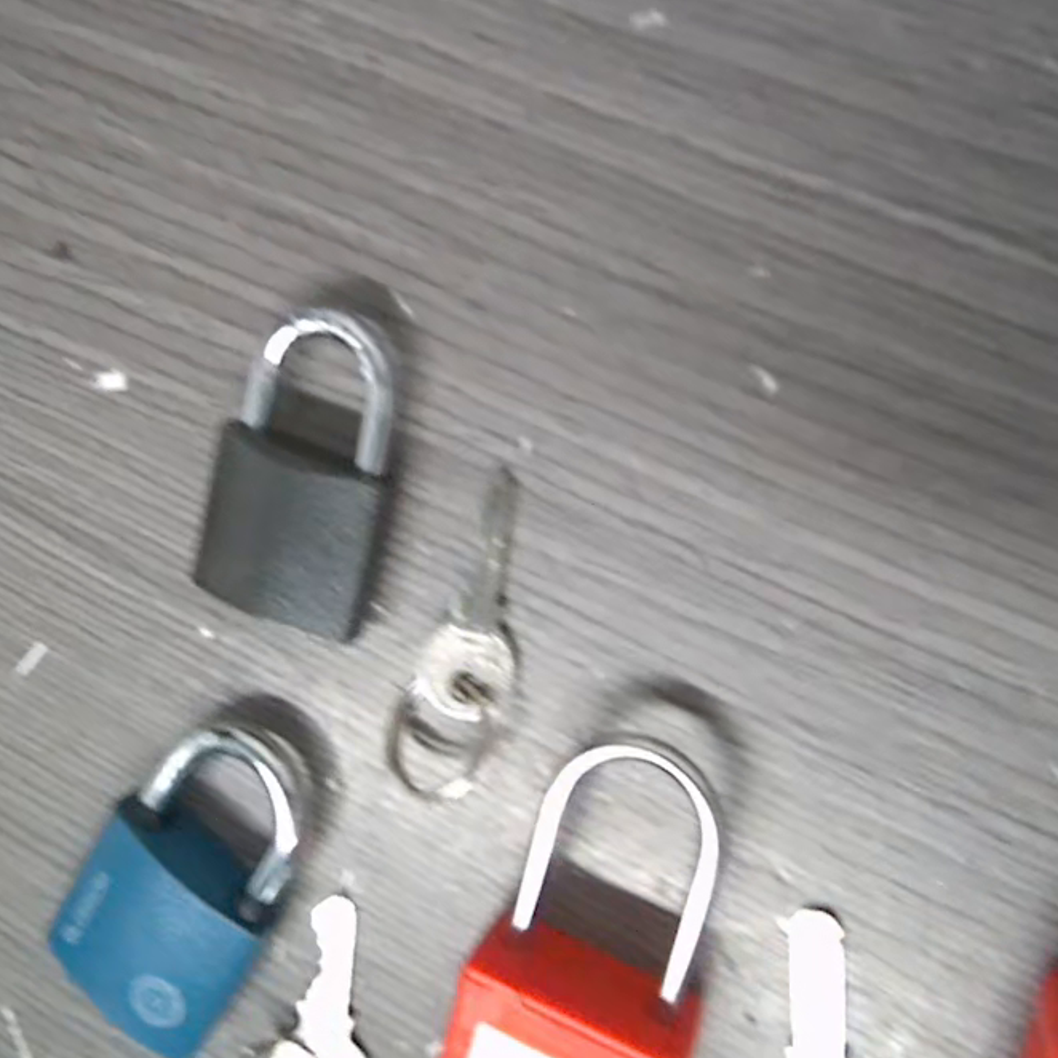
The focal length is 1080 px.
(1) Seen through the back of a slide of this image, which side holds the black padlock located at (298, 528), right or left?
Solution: right
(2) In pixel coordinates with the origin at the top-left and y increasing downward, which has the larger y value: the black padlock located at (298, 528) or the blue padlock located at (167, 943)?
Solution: the blue padlock
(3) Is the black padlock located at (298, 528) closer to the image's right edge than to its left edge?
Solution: no
